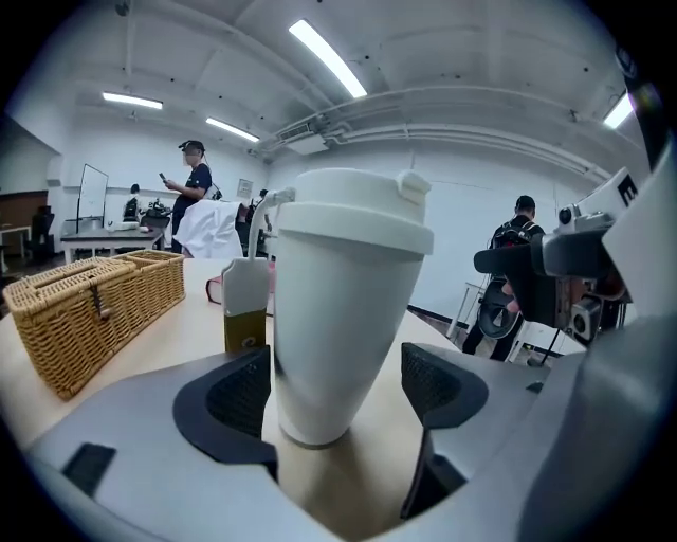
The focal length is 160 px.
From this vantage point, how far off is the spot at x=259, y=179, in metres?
roughly 4.596 metres
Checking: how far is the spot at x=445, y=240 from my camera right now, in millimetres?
roughly 2232 millimetres
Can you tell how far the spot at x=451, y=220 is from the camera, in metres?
roughly 2.163 metres
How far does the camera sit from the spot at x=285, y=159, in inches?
roughly 166.3 inches
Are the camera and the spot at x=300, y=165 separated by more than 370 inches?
no
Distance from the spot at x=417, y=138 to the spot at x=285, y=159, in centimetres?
roughly 387.6 centimetres
